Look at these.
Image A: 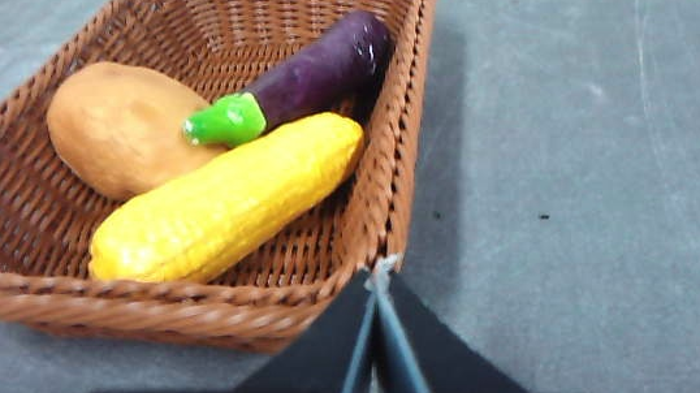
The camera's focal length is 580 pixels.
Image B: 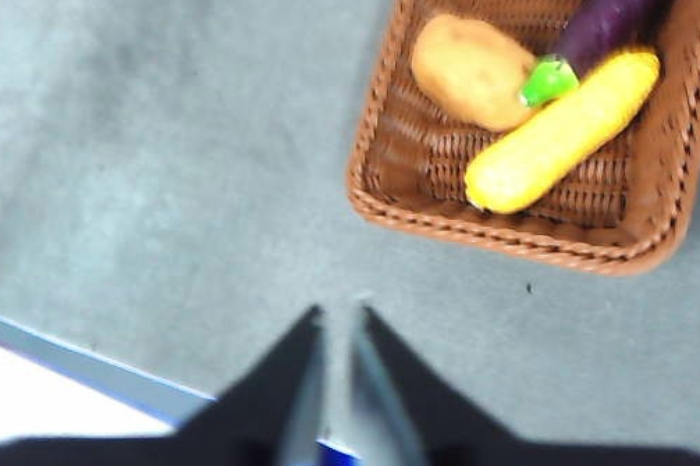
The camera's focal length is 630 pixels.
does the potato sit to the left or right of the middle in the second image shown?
right
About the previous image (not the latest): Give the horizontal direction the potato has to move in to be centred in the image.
right
